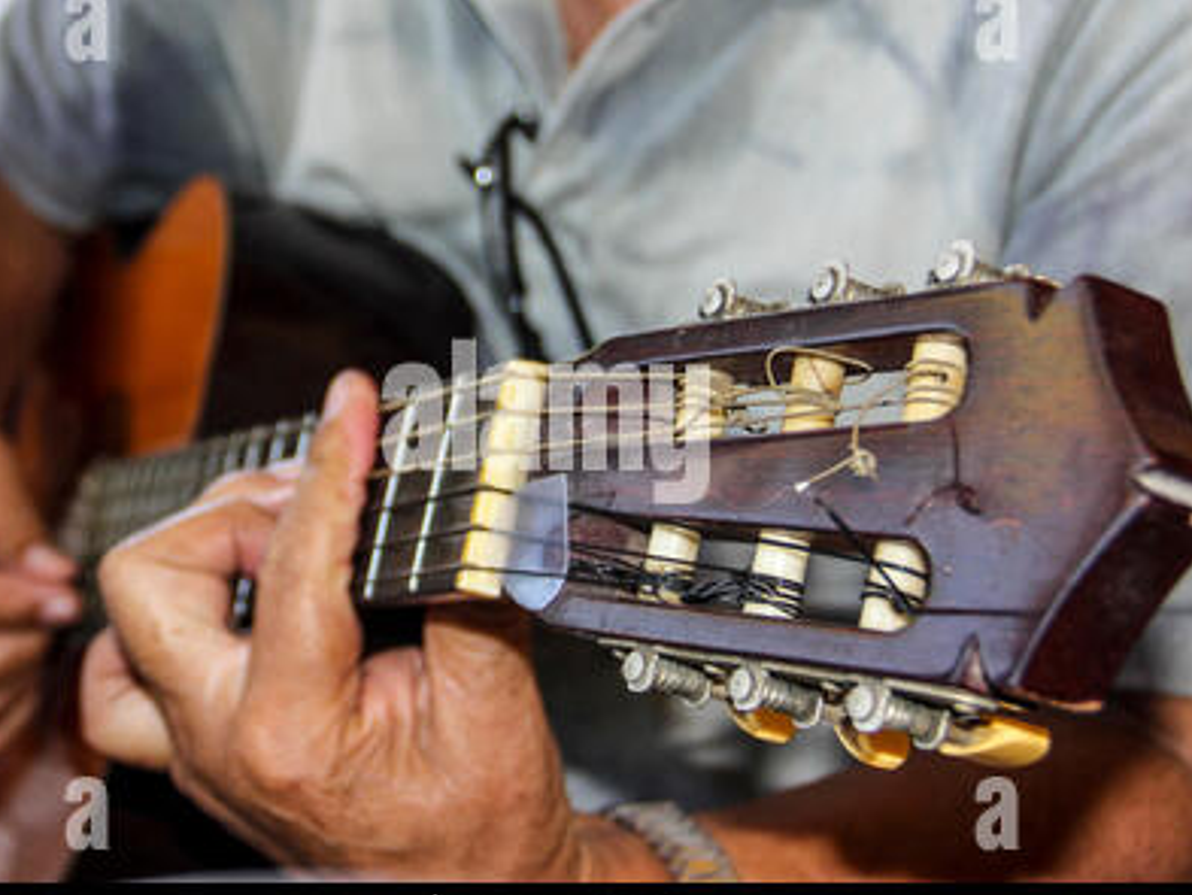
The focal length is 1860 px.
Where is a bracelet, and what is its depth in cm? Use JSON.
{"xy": [674, 841], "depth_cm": 66.1}
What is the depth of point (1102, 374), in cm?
43.1
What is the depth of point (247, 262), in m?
0.893
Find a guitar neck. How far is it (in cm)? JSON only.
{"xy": [407, 489], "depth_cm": 59.0}
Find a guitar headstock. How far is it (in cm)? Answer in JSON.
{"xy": [887, 480], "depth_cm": 46.1}
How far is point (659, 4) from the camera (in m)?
0.723
